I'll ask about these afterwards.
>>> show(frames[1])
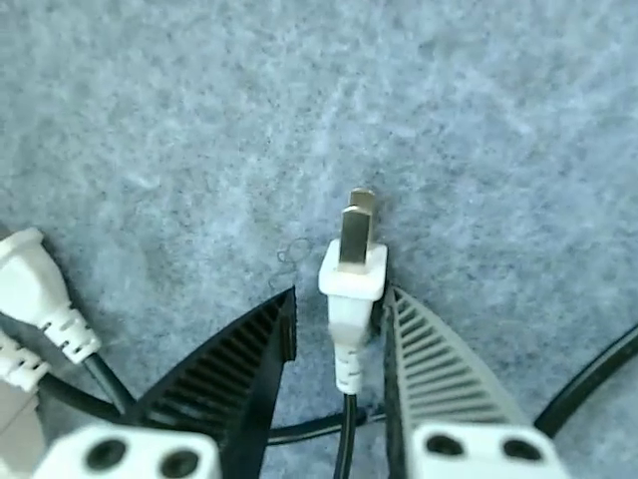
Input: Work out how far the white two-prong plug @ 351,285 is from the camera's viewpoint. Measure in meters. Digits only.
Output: 0.128
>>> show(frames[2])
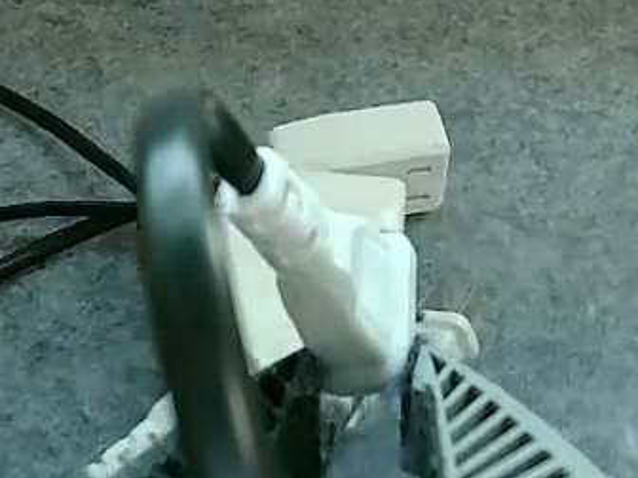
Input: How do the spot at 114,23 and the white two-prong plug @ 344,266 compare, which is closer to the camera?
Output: white two-prong plug @ 344,266
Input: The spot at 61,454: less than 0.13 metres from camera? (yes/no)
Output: no
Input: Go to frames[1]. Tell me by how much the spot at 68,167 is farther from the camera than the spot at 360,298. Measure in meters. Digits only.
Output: 0.021
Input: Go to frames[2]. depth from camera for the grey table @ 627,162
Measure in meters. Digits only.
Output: 0.268
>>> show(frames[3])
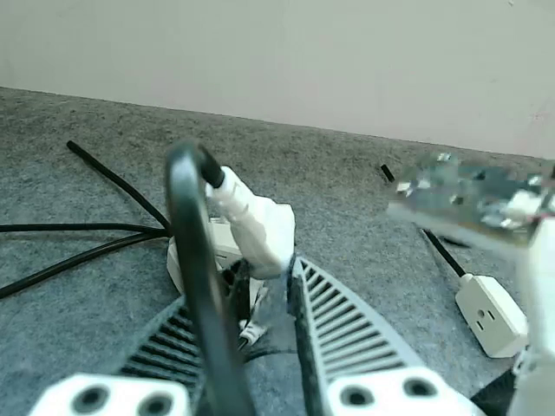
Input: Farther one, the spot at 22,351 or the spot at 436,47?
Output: spot at 436,47
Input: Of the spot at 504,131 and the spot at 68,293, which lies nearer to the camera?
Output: spot at 68,293
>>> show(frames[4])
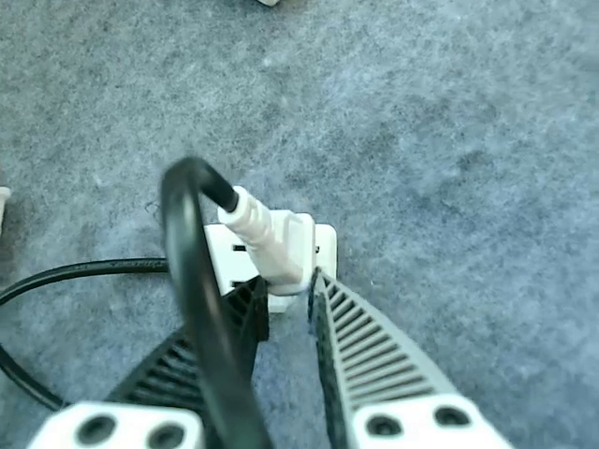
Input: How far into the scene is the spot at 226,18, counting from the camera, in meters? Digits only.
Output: 0.154
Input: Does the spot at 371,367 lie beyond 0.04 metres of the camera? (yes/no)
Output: yes
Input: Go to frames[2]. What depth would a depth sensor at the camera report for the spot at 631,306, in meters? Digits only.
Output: 0.231
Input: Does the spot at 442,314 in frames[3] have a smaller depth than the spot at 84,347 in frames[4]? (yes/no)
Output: no
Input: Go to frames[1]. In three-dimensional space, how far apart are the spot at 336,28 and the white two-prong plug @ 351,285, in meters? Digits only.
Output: 0.070
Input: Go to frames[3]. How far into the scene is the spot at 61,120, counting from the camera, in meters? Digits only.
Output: 0.324
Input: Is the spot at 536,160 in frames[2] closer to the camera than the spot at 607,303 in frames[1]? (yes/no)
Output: no
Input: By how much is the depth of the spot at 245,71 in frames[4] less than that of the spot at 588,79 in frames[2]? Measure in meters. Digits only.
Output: 0.145
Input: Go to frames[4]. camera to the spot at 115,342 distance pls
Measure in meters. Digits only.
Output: 0.145
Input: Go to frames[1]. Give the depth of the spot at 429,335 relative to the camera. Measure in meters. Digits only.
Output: 0.106
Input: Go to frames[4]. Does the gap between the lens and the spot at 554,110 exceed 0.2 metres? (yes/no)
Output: no
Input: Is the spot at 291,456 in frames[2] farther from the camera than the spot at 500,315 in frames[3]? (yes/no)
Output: no
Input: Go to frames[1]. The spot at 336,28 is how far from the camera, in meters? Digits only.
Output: 0.122
